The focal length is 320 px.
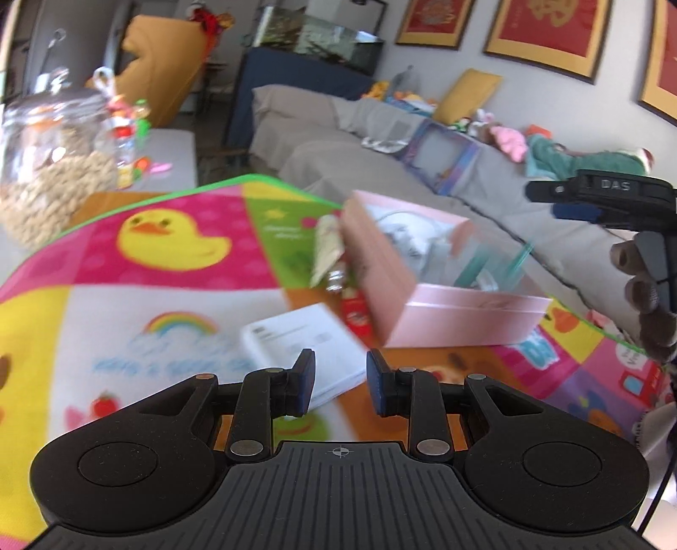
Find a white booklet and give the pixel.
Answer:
[296, 342]

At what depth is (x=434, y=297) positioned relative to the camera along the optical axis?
0.810 ft

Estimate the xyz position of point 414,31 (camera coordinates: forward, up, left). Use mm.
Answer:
(1729, 1799, -545)

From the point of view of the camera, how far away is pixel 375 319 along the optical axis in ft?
0.95

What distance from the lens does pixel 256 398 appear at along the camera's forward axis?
3.09 inches

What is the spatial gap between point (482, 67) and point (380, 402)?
188.7 cm

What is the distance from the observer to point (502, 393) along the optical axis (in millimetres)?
79

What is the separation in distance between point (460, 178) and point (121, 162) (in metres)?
1.22

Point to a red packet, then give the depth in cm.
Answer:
(353,310), 28.6 cm

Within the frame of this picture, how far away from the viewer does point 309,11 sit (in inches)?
105.39

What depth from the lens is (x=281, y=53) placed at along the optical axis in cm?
174.5

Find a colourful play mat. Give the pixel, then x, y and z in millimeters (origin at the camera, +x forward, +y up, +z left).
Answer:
(139, 296), at (220, -15, 162)

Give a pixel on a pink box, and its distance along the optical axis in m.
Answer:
(444, 313), 0.260 m

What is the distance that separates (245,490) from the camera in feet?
0.15

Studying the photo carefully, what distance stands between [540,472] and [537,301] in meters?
0.30

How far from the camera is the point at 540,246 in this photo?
0.94m

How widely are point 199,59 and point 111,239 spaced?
6.093ft

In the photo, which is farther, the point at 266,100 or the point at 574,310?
the point at 266,100

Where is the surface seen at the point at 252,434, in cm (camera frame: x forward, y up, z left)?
(6.4, -3.5, 2.0)

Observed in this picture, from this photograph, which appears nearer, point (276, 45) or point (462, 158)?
point (462, 158)
